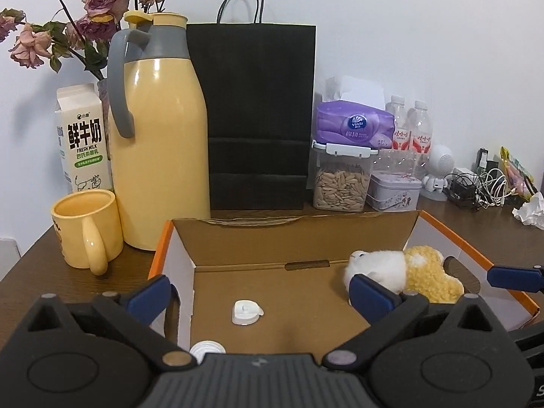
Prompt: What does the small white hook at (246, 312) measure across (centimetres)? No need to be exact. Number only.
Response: 3

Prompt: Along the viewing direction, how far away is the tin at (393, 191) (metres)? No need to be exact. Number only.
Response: 0.49

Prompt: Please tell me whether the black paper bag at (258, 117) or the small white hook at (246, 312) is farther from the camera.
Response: black paper bag

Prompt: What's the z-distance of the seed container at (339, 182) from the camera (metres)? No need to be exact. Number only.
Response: 0.48

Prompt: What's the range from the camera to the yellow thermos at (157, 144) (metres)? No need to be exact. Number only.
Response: 0.31

